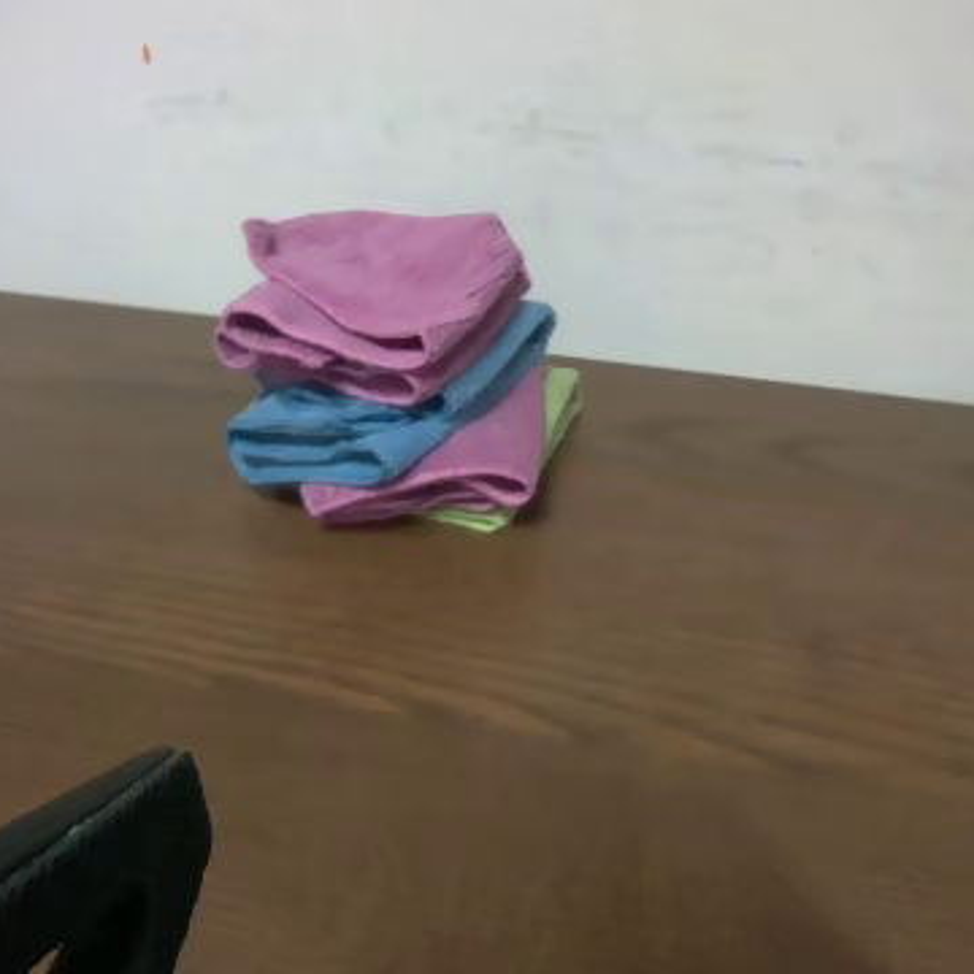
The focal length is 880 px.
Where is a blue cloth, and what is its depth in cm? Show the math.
Position in the image: (309, 436)
Endpoints: (237, 467), (531, 366)
Size in pixels = sqrt((531 - 237)^2 + (467 - 366)^2) = 311 px
Actual size: about 15.6 cm
Distance = focal length * actual size / size in pixels = 880 * 15.6 / 311 = 44.1 cm
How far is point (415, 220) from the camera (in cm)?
48.4
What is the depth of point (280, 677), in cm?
33.9
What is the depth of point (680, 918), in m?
0.265
